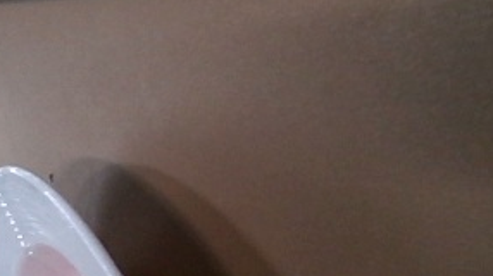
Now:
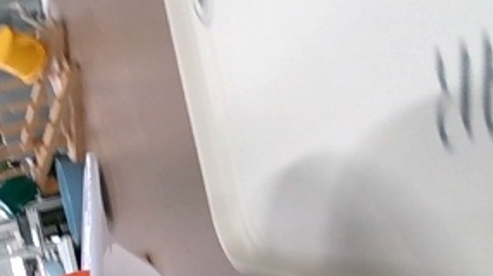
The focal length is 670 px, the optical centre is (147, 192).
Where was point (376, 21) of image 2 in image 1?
out of view
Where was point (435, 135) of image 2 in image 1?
out of view
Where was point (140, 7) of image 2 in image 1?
out of view
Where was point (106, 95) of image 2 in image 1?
out of view
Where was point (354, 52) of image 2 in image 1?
out of view
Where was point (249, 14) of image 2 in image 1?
out of view
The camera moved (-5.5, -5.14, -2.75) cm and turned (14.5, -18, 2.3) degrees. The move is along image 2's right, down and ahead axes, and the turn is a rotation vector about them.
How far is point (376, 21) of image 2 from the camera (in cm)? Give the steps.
Match in image 1: out of view, so can't triangulate
Depth by eye ~ 23.8 cm
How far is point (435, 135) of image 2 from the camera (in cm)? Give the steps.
Match in image 1: out of view, so can't triangulate
Depth by eye ~ 21.9 cm
